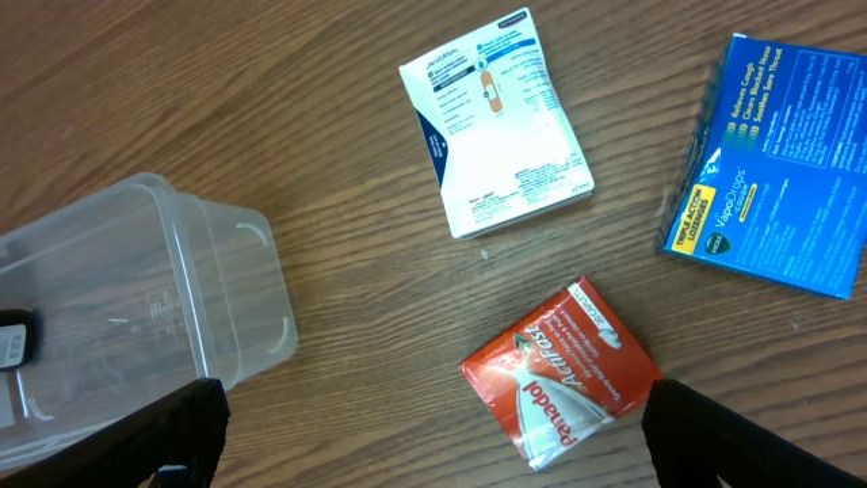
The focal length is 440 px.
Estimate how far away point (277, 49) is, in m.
0.329
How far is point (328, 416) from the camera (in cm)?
30.8
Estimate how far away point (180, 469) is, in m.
0.082
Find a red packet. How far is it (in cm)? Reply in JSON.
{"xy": [564, 373], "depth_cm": 23.4}
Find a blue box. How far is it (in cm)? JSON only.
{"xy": [766, 218], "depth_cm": 20.8}
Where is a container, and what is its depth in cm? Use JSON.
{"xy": [142, 270], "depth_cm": 36.0}
